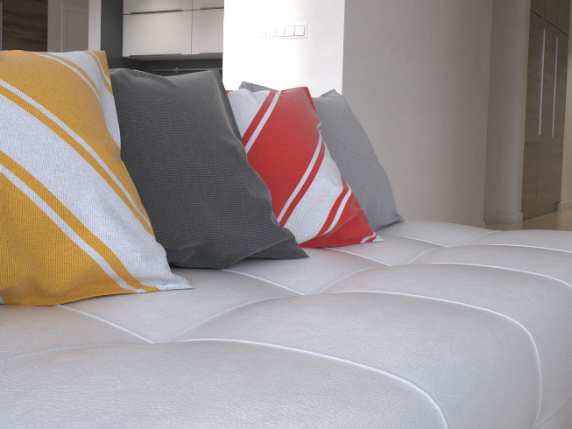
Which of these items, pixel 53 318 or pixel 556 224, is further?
pixel 556 224

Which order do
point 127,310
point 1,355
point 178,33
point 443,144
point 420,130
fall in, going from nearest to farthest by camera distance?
point 1,355
point 127,310
point 420,130
point 443,144
point 178,33

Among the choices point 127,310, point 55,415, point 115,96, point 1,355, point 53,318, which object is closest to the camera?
point 55,415

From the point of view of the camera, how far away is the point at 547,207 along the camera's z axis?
8353mm

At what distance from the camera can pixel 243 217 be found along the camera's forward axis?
4.97 feet

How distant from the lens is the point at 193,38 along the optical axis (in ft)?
23.0

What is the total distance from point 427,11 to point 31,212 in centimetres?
417

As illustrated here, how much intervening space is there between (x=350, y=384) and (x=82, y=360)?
0.93ft

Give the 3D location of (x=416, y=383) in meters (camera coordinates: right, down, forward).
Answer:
(0.15, 0.19, 0.88)

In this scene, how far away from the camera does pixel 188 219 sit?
4.64ft

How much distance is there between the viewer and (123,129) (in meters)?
1.42

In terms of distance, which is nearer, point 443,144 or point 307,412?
point 307,412

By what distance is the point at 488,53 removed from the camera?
6.03 metres

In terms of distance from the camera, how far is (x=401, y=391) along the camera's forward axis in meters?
0.84

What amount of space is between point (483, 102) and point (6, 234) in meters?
5.38

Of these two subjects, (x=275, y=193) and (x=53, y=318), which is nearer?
(x=53, y=318)

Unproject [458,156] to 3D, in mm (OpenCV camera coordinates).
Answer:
(1255, -423, 5575)

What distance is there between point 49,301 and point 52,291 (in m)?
0.02

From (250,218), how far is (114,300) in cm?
41

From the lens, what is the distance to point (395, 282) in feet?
4.59

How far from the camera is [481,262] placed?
1.69m

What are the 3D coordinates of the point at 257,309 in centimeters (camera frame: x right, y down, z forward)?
(-4, 14, 115)

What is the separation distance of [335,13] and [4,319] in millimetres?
3208
